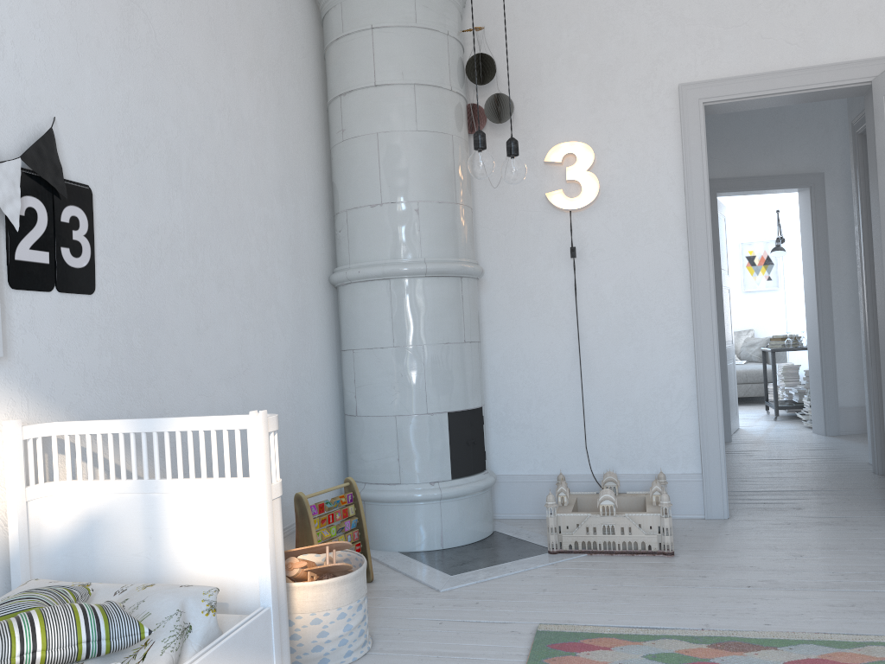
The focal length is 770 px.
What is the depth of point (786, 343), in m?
7.857
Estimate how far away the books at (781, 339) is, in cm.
787.3
